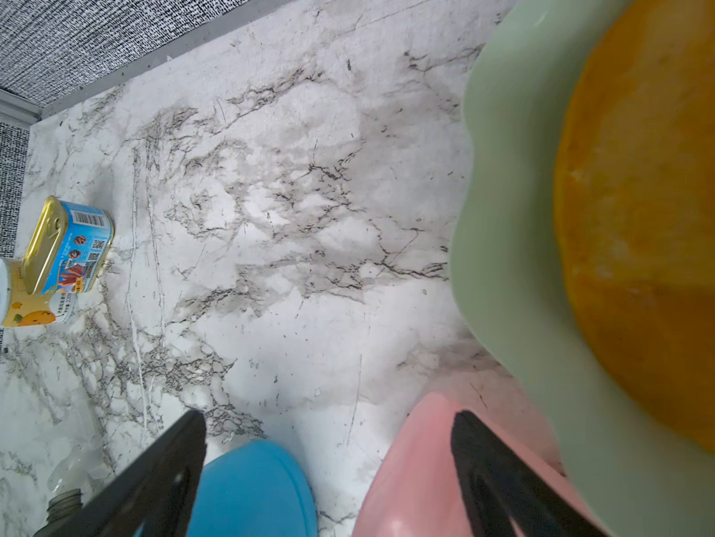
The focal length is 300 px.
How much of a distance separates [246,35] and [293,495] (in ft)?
1.085

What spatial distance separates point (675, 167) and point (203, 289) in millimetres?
273

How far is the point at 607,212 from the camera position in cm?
9.3

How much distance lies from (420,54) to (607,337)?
173mm

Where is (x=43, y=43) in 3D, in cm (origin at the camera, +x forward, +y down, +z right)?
(33.2, -26.2, -39.2)

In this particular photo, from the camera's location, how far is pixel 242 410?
0.222 meters

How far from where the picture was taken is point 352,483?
0.606 feet

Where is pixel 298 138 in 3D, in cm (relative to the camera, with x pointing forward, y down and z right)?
(22.0, -9.1, -4.5)

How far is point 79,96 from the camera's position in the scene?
37.5 centimetres

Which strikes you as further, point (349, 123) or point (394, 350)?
point (349, 123)

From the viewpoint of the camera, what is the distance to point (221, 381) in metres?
0.232

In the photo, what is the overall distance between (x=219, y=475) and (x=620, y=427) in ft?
0.596

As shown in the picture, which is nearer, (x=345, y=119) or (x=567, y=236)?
(x=567, y=236)

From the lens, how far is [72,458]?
12.22 inches

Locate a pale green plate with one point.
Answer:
(512, 186)

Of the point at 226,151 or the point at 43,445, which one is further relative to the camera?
the point at 43,445

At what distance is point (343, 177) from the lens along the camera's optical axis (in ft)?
0.665

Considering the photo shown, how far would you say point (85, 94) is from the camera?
1.209 ft
